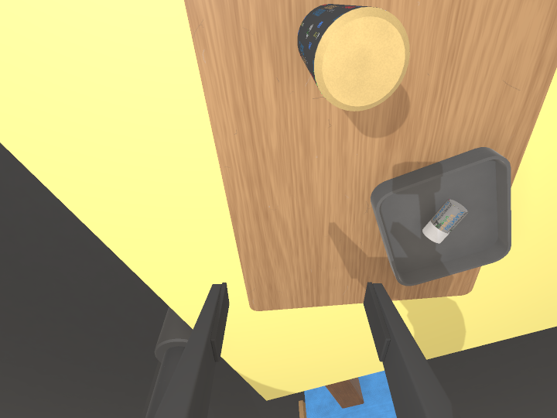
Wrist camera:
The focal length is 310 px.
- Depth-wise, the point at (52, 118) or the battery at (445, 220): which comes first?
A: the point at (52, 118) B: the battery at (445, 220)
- A
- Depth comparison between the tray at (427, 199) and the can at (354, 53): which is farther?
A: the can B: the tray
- B
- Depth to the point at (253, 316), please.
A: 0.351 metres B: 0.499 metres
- B
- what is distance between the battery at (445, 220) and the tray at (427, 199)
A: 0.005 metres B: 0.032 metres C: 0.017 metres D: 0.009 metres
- B
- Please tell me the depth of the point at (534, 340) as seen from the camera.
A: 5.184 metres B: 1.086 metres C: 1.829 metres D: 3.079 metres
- C
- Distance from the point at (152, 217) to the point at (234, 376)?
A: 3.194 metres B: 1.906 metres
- B
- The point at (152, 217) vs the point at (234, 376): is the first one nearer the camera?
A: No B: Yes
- B
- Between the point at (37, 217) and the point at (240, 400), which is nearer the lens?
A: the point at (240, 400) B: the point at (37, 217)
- B
